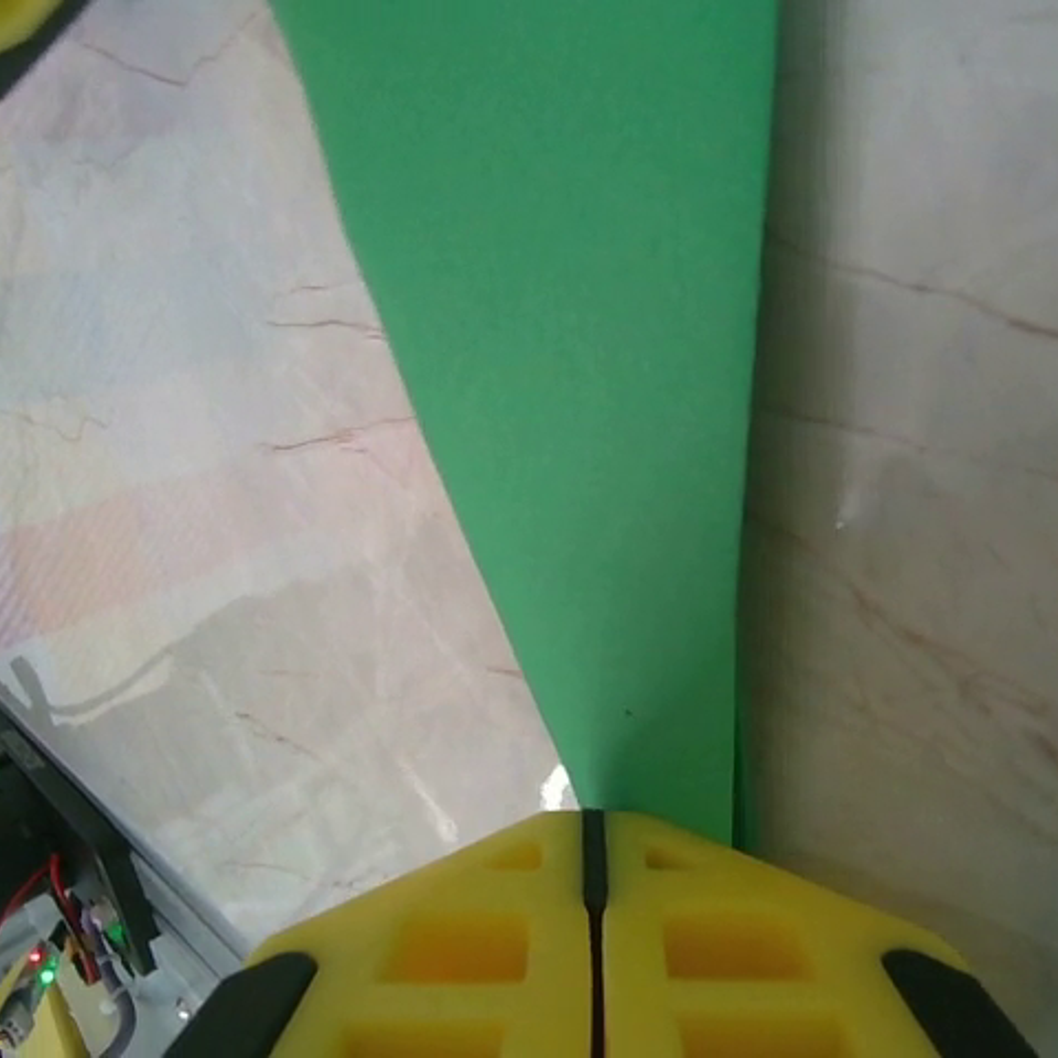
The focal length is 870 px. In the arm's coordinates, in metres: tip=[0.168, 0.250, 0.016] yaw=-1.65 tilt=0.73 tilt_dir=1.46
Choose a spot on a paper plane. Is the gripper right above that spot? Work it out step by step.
Paper plane: pixel (571, 331)
Going straight down, the gripper lands at: (651, 811)
Gap right in the picture ≈ -0.004 m
Gap up in the picture ≈ 0.056 m
Picture right, in the arm's axes = (cos(yaw), sin(yaw)) = (cos(-1.65), sin(-1.65)) = (-0.079, -0.997)
Picture up, in the arm's axes = (-sin(yaw), cos(yaw)) = (0.997, -0.079)
Move = gap right × picture right + gap up × picture up = -0.004 × (-0.079, -0.997) + 0.056 × (0.997, -0.079) = (0.056, 0.000) m
New position = tip + move = (0.168, 0.250) + (0.056, 0.000) = (0.224, 0.250) m
Distance to move = √(0.056² + 0.000²) = 0.056 m
Lined up (within 0.02 m)? 0.056 ≥ 0.02, so no
